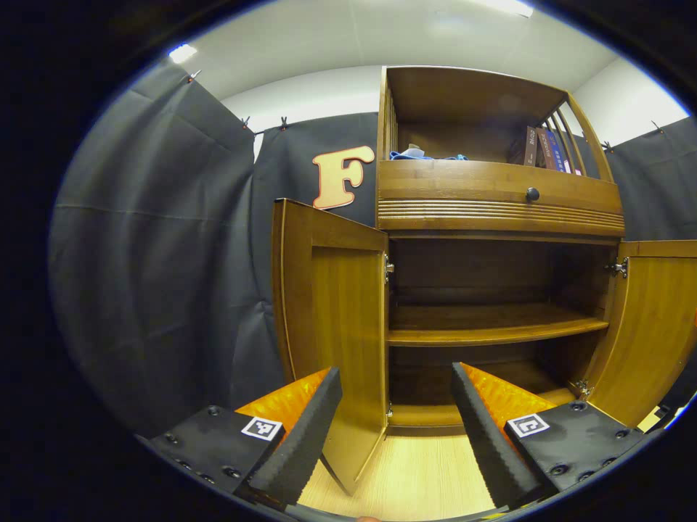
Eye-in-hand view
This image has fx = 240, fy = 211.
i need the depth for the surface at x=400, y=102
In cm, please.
approx. 61.9 cm
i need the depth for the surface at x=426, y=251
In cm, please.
approx. 69.1 cm
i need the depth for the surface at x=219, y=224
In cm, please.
approx. 90.9 cm
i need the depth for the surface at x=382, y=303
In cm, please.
approx. 40.4 cm
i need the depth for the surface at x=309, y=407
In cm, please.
approx. 9.3 cm
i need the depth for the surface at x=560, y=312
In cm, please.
approx. 42.3 cm
